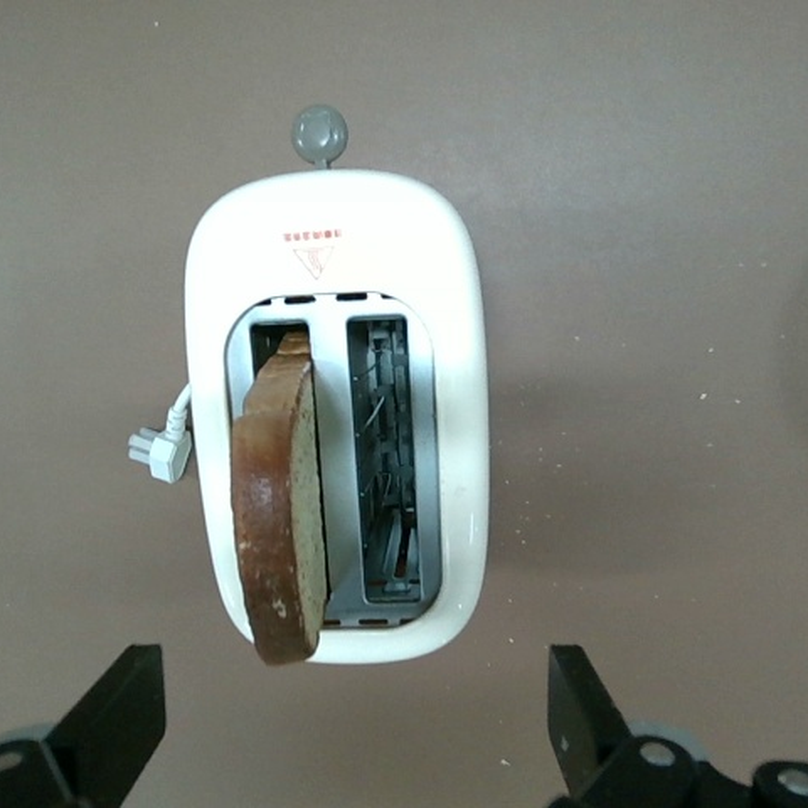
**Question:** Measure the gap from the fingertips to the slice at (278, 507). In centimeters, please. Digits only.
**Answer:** 6.2

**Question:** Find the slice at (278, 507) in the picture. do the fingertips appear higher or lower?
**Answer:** lower

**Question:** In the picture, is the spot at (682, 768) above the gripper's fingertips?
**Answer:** no

